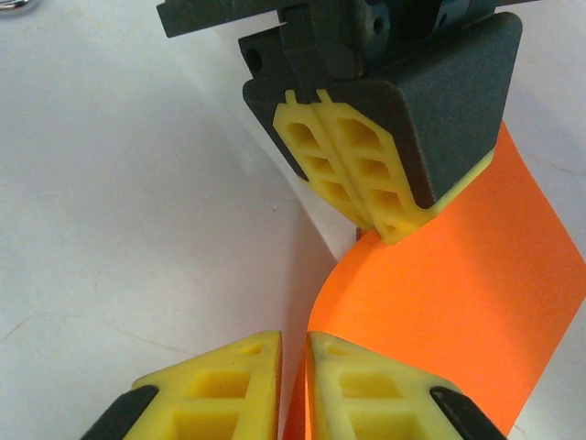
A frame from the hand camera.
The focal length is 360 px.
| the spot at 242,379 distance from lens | 7.1 cm |
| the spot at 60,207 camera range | 12.3 cm |
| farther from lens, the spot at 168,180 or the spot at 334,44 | the spot at 168,180 |
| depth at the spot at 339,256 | 15.2 cm |
